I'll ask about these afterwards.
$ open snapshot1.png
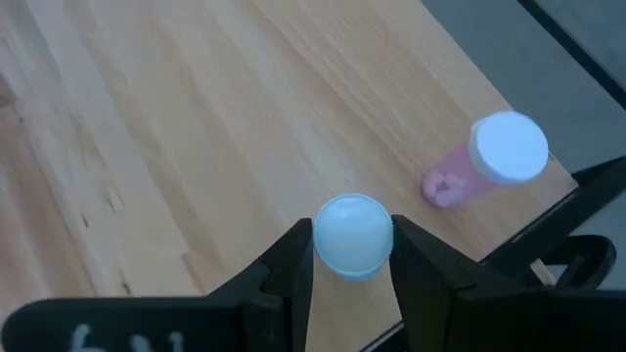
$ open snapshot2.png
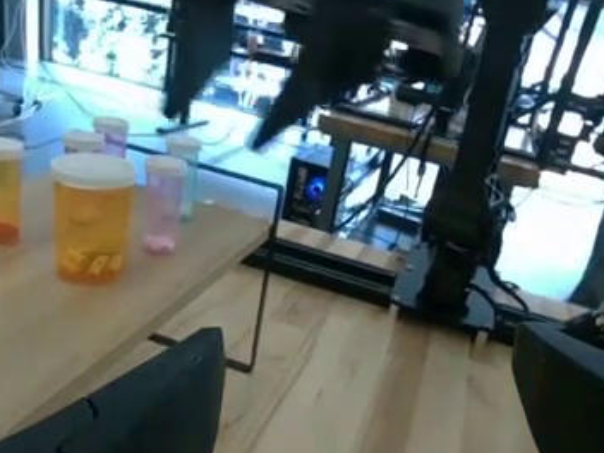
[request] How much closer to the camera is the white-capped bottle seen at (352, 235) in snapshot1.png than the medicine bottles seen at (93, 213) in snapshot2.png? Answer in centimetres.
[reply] 20.1 cm
